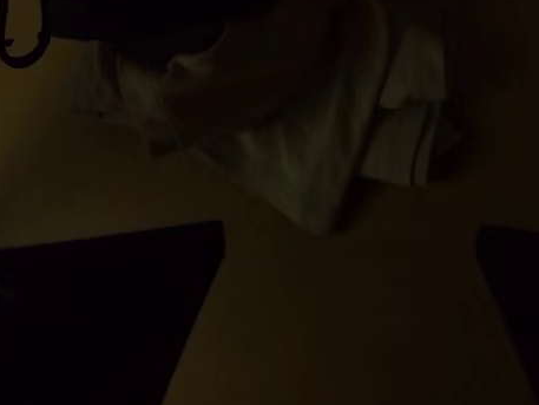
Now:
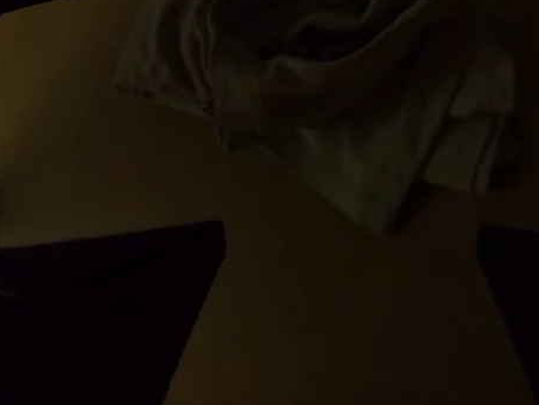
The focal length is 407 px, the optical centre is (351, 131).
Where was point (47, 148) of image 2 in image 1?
[17, 174]
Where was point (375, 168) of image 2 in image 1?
[312, 168]
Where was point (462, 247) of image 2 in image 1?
[408, 242]
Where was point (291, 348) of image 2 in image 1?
[250, 354]
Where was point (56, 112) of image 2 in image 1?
[21, 139]
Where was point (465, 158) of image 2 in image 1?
[401, 151]
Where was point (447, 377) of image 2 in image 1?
[405, 376]
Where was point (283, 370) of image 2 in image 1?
[245, 375]
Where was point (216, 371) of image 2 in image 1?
[185, 380]
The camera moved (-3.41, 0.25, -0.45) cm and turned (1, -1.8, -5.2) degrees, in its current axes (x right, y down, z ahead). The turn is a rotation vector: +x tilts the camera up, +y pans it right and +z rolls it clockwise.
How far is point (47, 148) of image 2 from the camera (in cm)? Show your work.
Match in image 1: (17, 174)
Lens distortion: too large to triangulate
Depth by eye ≈ 36.1 cm
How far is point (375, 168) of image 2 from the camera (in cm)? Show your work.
Match in image 1: (312, 168)
Lens distortion: small
Corrected for the turn = (312, 168) rotated by (-1, 1.8, 5.2) degrees = (321, 172)
Parallax in x = 321 − 375 = -54 px
Pixels from centre = 321 − 351 = -30 px
Depth = (focal length × move right − pixels from centre × move ahead) / parallax = (407 × (-3.41) − (-30) × (-0.45)) / (-54) = (-1387.87 − 13.5) / (-54) = -1401.37 / (-54) = 26.0 cm
